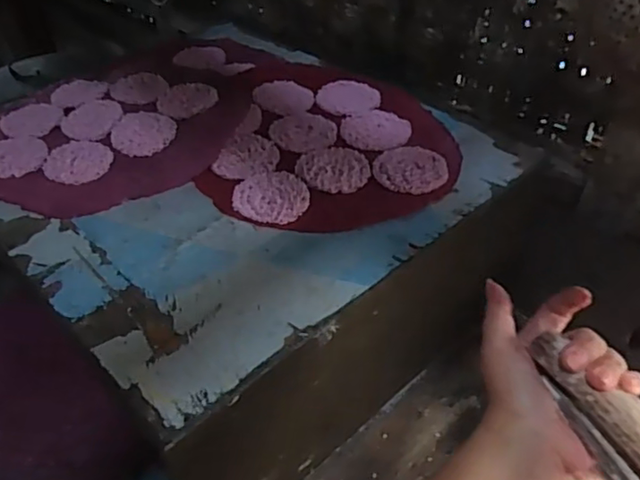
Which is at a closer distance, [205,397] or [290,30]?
[205,397]

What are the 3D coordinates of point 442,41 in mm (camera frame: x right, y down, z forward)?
(187, -308, 946)

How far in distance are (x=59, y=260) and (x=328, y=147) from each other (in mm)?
324

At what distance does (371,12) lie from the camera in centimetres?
101.6

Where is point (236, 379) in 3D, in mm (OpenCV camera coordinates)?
(-67, 110, 452)

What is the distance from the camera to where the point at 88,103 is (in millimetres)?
751

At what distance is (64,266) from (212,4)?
36.48 inches

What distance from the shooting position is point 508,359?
1.263 ft

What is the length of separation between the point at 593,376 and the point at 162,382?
11.81 inches

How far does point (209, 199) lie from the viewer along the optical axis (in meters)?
0.63

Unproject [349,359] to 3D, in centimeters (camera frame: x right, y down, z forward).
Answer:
(2.6, 11.5, 56.0)

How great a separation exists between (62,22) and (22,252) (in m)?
1.23

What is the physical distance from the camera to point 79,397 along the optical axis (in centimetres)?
66.0

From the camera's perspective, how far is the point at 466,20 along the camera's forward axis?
0.90 m

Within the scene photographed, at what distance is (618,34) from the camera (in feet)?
1.92

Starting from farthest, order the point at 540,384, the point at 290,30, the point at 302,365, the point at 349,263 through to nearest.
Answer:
the point at 290,30, the point at 349,263, the point at 302,365, the point at 540,384

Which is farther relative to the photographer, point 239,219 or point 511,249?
point 511,249

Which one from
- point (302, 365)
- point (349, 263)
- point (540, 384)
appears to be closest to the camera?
point (540, 384)

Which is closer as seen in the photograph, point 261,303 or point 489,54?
point 261,303

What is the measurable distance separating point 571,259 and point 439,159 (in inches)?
8.48

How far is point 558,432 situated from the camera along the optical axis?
0.36 metres

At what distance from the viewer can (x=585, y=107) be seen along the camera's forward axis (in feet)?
2.78

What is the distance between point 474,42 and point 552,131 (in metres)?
0.18
